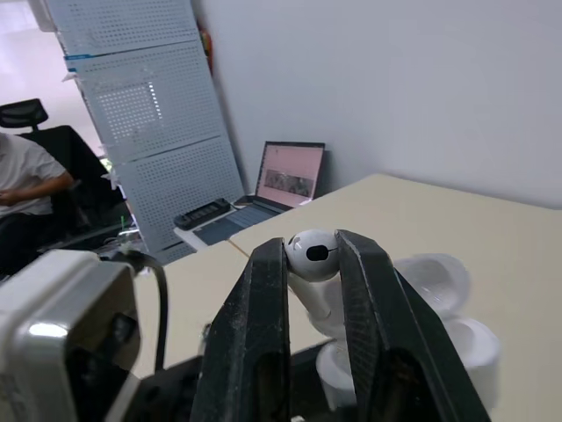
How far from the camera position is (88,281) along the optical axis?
0.106 m

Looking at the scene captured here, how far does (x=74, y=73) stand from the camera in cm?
112.1

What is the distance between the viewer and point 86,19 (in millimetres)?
1094

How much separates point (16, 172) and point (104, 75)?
0.756 meters

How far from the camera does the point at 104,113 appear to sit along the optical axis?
1190mm

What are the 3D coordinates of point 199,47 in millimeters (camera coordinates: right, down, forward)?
(-317, -633, 1283)

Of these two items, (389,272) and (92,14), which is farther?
(92,14)

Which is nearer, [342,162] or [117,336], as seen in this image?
[117,336]

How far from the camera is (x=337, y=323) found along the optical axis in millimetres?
108

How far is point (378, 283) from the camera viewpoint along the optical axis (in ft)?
0.232

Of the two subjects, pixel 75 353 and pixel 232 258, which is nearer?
pixel 75 353

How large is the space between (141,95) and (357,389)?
1359 millimetres

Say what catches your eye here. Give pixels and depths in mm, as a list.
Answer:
- small white plastic earbud [320, 299]: 105 mm

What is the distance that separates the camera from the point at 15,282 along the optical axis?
98mm

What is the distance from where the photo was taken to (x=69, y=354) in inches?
3.41

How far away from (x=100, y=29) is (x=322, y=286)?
4.445 feet

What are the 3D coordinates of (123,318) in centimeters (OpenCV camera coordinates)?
(-5.7, 3.8, 11.8)
